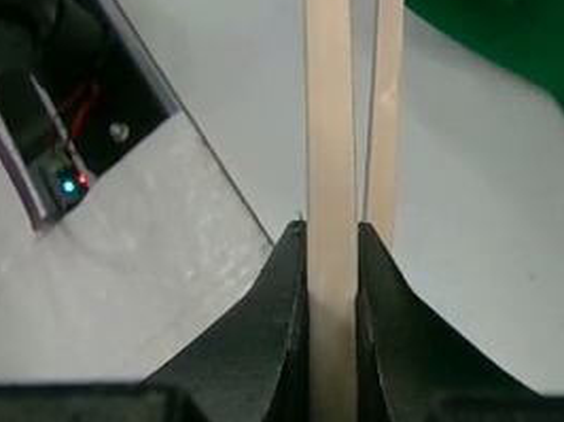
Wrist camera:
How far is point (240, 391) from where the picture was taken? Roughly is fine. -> Approximately 0.08 m.
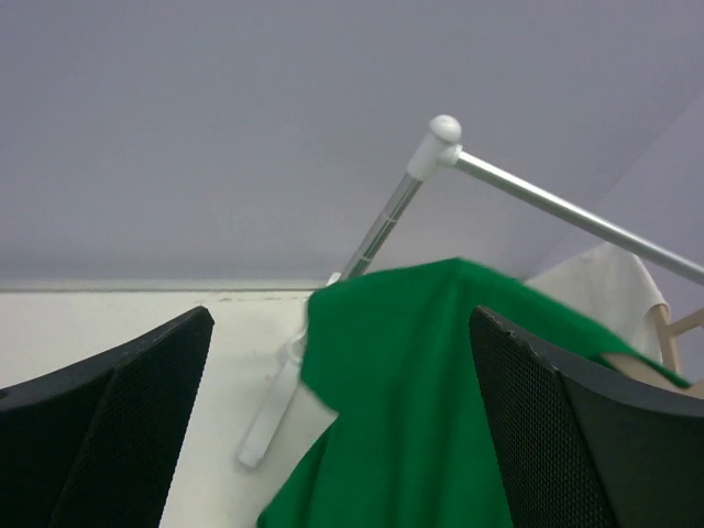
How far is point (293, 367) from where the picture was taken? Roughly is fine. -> Approximately 0.64 m.
